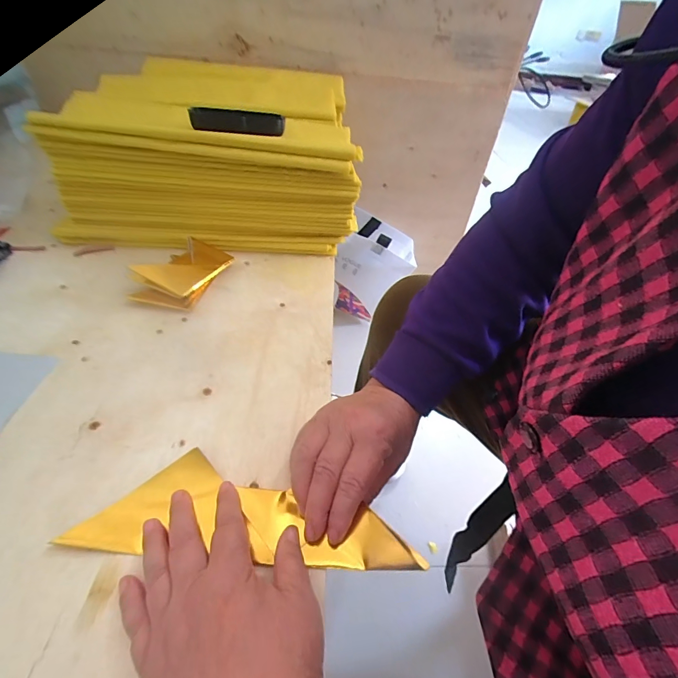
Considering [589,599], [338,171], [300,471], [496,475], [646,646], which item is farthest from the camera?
[496,475]

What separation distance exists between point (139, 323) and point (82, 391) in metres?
0.095

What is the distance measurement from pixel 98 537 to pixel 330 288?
0.333 meters

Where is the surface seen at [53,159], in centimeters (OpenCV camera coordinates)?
(-33.7, -21.1, 43.7)

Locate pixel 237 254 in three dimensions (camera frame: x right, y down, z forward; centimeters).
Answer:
(-14.0, -11.6, 50.9)

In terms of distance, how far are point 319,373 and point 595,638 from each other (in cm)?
26.7

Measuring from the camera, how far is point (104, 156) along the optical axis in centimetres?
43.9

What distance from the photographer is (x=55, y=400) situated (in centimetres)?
32.6

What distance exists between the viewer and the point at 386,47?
748mm

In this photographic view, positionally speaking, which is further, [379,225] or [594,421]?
[379,225]

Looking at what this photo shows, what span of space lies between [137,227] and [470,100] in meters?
0.737

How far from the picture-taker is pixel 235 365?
37.3cm

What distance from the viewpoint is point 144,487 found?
10.56 inches

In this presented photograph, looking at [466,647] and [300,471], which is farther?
[466,647]

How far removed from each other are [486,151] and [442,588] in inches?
35.70

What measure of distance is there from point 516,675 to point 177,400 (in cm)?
31.8

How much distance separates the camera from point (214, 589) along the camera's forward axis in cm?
20.0

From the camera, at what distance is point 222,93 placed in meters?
0.636

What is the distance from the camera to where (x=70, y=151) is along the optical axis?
0.433 m

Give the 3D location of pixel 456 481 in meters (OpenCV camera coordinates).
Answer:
(0.214, 0.258, 0.672)

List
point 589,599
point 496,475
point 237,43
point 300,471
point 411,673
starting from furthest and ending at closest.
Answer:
point 237,43 → point 496,475 → point 411,673 → point 300,471 → point 589,599

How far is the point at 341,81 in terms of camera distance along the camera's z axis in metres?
0.726

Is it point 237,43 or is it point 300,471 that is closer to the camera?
point 300,471
